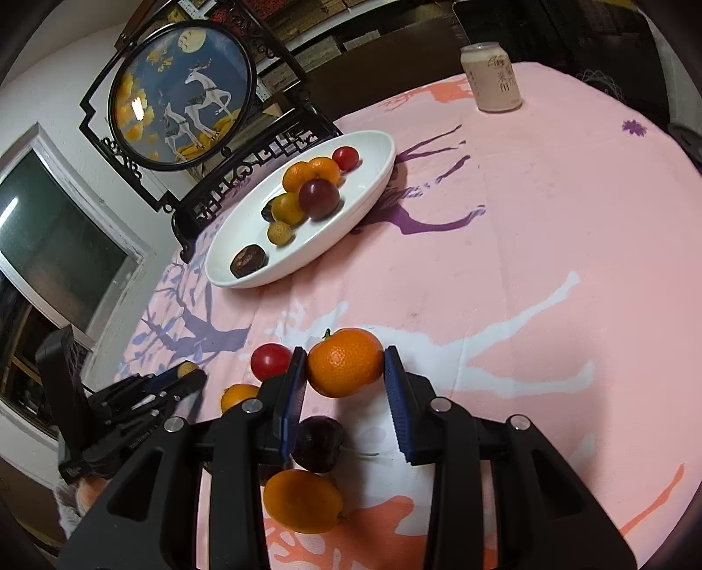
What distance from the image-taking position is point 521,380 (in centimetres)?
10.1

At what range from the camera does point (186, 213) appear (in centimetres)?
48.3

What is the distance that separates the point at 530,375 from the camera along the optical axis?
10.0 cm

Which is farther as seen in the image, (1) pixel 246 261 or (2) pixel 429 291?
(1) pixel 246 261

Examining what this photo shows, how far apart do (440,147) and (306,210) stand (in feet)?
0.513

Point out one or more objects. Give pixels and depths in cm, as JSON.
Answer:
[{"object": "orange", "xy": [345, 362], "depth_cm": 11.1}]

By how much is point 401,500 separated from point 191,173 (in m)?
1.725

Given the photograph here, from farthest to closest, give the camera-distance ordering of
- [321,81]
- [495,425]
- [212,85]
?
[321,81], [212,85], [495,425]

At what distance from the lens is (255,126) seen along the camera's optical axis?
1.065 metres

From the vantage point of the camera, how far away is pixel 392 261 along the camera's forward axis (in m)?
0.191

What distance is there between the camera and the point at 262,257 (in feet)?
0.847

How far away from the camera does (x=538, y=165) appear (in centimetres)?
16.5

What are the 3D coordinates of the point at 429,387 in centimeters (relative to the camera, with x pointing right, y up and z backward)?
(2.8, -3.5, -8.5)

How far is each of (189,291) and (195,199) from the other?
22.0 centimetres

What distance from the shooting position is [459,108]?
0.966ft

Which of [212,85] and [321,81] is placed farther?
[321,81]

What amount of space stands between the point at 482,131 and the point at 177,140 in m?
0.497

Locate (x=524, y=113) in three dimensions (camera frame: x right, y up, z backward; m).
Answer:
(0.207, 0.202, -0.216)
